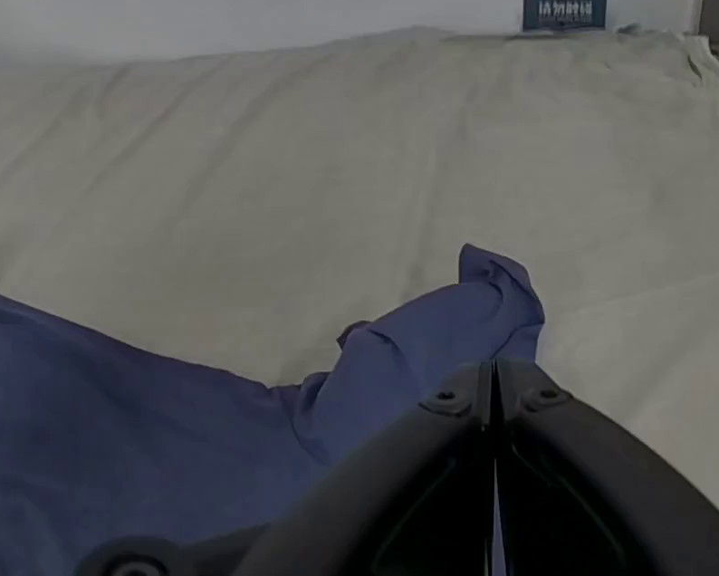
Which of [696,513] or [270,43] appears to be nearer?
[696,513]

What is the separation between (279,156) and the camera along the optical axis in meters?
0.579

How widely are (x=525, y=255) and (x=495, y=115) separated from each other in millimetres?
261

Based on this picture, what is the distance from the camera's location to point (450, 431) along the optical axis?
0.086 meters

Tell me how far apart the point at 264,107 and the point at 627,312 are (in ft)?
1.798

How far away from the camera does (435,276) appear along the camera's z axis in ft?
1.316

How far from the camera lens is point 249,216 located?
499mm

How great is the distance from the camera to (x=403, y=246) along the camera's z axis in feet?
1.418

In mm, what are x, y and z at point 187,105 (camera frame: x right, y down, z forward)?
(-270, -255, 731)

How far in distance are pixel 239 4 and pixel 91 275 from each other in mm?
737

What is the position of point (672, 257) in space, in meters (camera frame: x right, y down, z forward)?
(0.244, -0.014, 0.357)

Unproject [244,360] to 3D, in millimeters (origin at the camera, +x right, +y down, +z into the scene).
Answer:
(-83, 54, 374)

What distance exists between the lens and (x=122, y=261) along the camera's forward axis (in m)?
0.470

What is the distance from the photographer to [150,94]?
79.7 cm

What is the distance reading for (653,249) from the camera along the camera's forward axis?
36.7 centimetres

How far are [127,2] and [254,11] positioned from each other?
314mm

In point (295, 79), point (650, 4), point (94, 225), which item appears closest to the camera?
point (94, 225)

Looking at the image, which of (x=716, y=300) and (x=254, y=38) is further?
(x=254, y=38)

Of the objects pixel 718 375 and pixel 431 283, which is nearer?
pixel 718 375

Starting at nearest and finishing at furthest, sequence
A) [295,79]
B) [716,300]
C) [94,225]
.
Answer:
1. [716,300]
2. [94,225]
3. [295,79]

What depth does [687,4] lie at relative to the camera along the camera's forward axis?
79.1cm

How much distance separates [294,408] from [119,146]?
0.503 meters

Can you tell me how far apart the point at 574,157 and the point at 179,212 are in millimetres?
412
